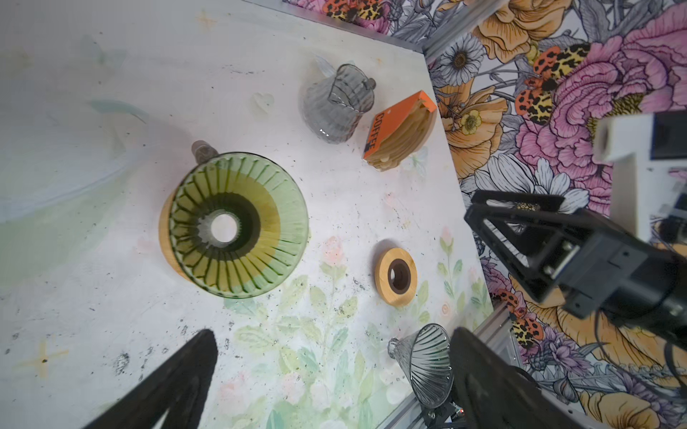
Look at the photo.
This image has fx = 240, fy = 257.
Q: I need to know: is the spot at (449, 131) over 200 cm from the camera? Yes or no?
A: No.
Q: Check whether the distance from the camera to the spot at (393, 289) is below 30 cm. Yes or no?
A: No.
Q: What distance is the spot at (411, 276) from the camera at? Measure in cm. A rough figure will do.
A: Maybe 47 cm.
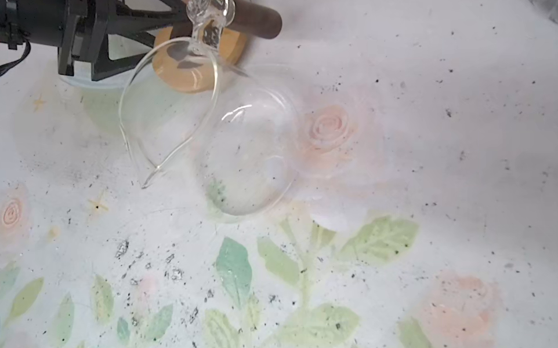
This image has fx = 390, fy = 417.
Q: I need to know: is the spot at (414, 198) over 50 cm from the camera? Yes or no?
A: No.
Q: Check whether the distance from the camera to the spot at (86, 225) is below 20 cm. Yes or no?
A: No.
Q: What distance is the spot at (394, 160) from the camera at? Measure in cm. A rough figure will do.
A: Maybe 28 cm.
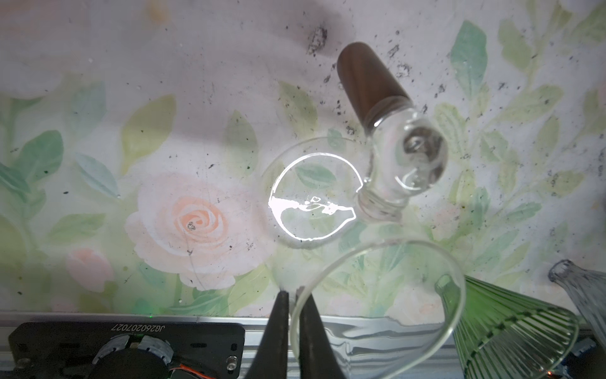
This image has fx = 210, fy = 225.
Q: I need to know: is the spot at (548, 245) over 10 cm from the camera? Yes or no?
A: Yes.
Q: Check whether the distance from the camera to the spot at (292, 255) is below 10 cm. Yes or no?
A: No.
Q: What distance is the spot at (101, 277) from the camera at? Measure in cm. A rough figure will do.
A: Maybe 18 cm.
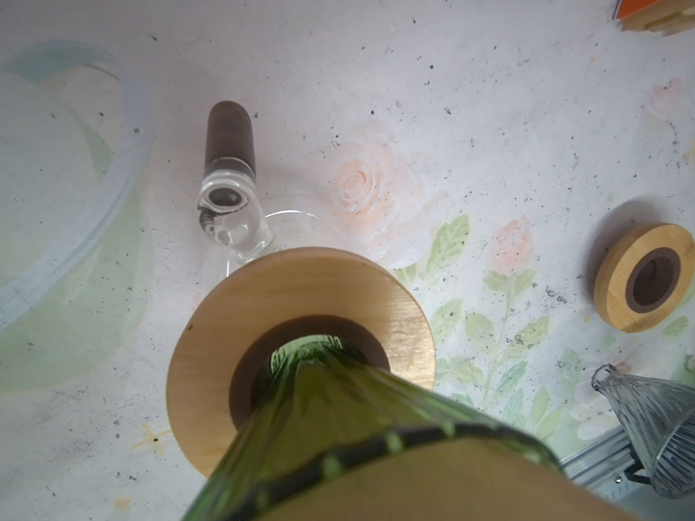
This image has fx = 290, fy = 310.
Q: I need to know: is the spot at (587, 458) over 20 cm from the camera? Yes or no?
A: Yes.
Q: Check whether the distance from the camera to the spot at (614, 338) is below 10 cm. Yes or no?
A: No.
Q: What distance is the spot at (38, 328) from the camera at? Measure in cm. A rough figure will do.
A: Maybe 20 cm.
